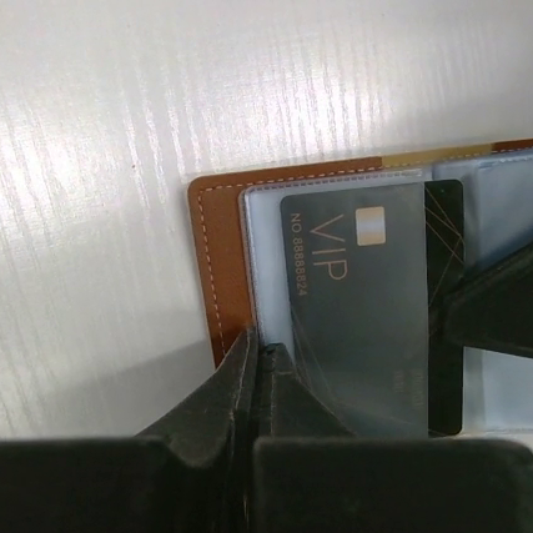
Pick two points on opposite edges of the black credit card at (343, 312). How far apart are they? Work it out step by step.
Real size ≈ 4.3 cm
Edge pixels: (292, 315), (427, 309)
Size in the image = sqrt((427 - 292)^2 + (315 - 309)^2) = 135 px
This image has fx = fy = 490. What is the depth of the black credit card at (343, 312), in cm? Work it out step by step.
Distance = focal length * real size / size in the image = 490 * 4.3 / 135 = 15.6 cm
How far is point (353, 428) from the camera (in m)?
0.162
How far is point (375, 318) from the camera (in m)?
0.153
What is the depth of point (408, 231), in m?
0.148
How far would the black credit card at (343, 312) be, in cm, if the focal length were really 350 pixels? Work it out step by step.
Distance = focal length * real size / size in the image = 350 * 4.3 / 135 = 11.1 cm
